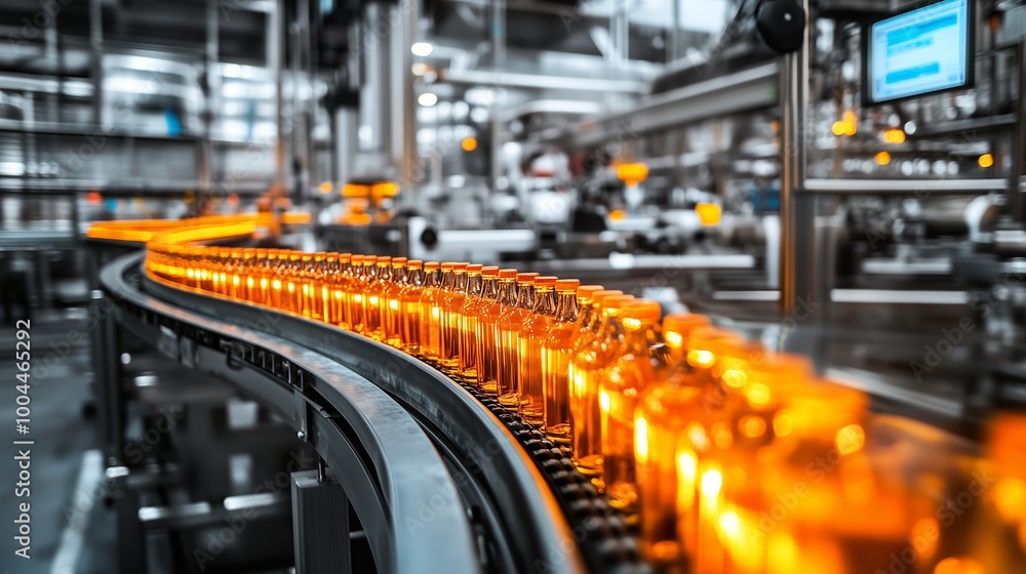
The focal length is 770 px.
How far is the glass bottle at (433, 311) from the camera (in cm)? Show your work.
Endpoints: (442, 262), (424, 355)
Actual size ≈ 20.1 cm
Apparent size = √((442 - 424)² + (355 - 262)²) = 95 px
Depth = focal length · actual size / apparent size = 770 · 20.1 / 95 = 162.9 cm
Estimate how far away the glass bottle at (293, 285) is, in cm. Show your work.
Endpoints: (294, 250), (291, 311)
Actual size ≈ 18.4 cm
Apparent size = √((294 - 291)² + (311 - 250)²) = 61 px
Depth = focal length · actual size / apparent size = 770 · 18.4 / 61 = 232.3 cm
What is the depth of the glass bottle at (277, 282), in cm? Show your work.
Endpoints: (281, 249), (273, 306)
Actual size ≈ 17.9 cm
Apparent size = √((281 - 273)² + (306 - 249)²) = 58 px
Depth = focal length · actual size / apparent size = 770 · 17.9 / 58 = 237.6 cm
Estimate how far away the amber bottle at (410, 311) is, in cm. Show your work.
Endpoints: (412, 260), (407, 349)
Actual size ≈ 20.0 cm
Apparent size = √((412 - 407)² + (349 - 260)²) = 89 px
Depth = focal length · actual size / apparent size = 770 · 20.0 / 89 = 173.0 cm
